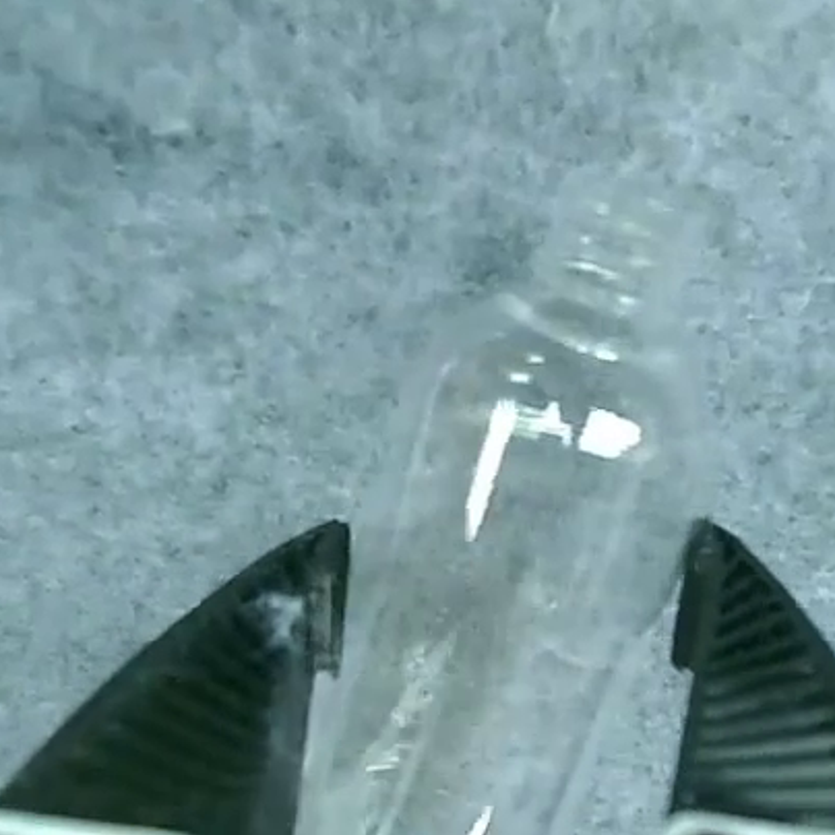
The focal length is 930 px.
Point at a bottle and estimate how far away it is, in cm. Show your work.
Pixel: (521, 532)
Edge pixels: (371, 494), (657, 613)
Size in the image = sqrt((657 - 371)^2 + (613 - 494)^2) = 310 px
True size: about 4.8 cm
Depth = focal length * true size / size in the image = 930 * 4.8 / 310 = 14.4 cm
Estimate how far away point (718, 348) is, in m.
0.13
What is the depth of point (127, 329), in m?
0.14
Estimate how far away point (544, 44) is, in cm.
12.0
